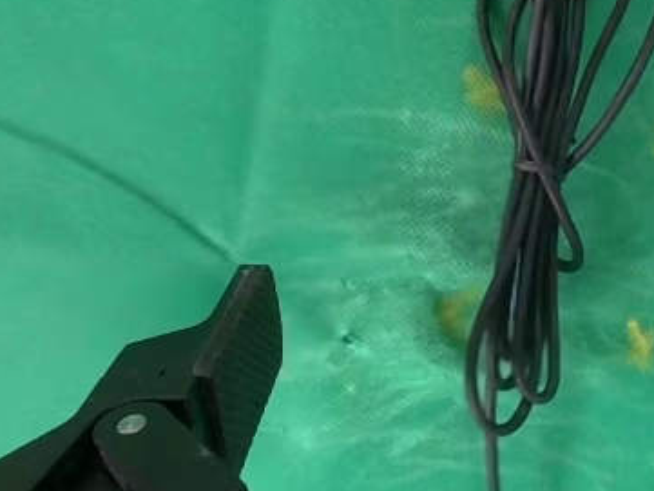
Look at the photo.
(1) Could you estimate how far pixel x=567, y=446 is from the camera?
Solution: Approximately 22.6 centimetres.
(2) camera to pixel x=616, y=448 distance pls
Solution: 22.6 centimetres.
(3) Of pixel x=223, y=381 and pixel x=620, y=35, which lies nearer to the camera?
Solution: Pixel x=223, y=381 is nearer the lens.
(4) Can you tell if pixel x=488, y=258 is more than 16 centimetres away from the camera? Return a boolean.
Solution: true
